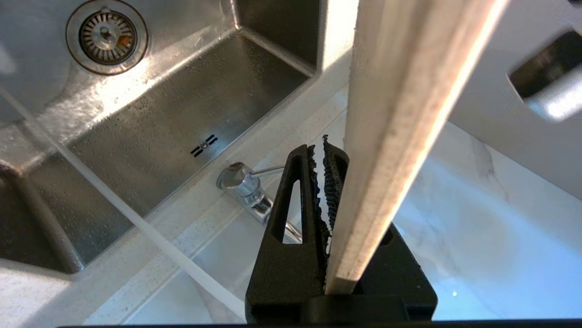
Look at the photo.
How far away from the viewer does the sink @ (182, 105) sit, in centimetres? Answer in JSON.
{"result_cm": 52.9}
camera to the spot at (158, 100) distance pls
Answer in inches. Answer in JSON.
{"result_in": 20.9}
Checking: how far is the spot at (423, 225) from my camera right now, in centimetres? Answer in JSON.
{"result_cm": 52.8}
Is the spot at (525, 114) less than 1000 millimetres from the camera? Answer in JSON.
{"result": true}
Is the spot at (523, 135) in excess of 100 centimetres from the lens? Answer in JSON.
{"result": false}
